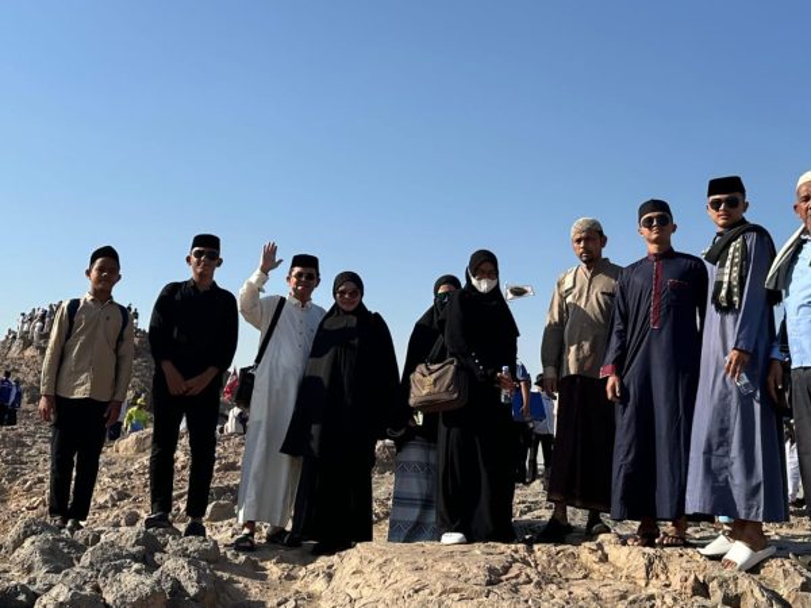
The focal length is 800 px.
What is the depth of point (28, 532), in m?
4.73
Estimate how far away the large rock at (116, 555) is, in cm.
416.0
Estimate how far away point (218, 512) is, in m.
7.16
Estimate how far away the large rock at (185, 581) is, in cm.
391.8
